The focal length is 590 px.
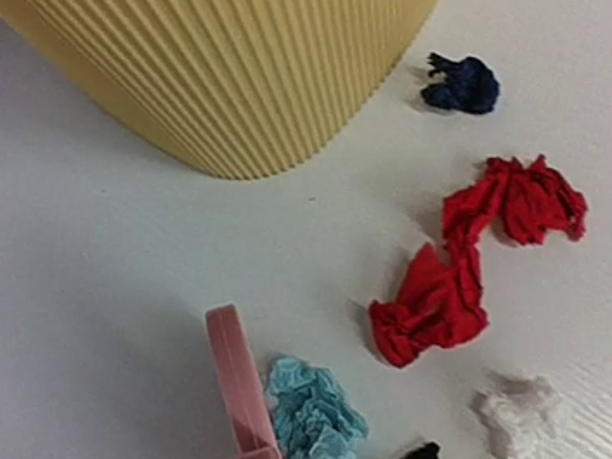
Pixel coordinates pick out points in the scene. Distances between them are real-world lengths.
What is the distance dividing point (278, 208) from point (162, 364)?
94 mm

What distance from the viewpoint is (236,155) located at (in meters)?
0.265

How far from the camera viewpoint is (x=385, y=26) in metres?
0.257

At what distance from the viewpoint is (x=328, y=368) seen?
255 mm

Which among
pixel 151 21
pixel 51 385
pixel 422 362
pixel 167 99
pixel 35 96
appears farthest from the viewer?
pixel 35 96

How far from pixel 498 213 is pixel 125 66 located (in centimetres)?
17.1

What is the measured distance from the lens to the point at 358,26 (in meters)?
0.236

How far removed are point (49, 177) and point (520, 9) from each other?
0.285 metres

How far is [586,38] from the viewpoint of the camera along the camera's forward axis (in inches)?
11.14

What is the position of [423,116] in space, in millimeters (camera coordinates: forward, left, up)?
(287, -59, 56)

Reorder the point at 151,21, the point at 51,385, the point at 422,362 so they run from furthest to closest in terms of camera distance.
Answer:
1. the point at 51,385
2. the point at 422,362
3. the point at 151,21

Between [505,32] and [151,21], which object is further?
[505,32]

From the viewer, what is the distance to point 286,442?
0.232 meters

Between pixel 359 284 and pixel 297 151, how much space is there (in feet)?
0.228

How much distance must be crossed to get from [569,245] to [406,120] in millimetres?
100

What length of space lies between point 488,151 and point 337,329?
0.364 ft

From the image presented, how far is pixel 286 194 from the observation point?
0.942ft

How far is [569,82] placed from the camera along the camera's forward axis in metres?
0.277

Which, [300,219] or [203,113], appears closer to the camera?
[203,113]

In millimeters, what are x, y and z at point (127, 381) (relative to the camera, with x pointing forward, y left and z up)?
(270, 86, -74)

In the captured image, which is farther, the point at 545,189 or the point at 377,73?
the point at 377,73

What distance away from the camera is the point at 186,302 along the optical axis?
0.278m

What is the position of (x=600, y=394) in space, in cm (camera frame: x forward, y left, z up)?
(22.7, -12.7, -7.1)
